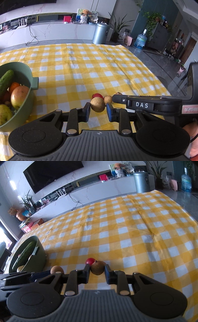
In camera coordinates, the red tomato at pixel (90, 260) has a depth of 0.2m.
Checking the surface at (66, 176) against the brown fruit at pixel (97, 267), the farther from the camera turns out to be the surface at (66, 176).
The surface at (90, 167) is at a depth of 1.3m.
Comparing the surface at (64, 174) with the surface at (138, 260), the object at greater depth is the surface at (64, 174).
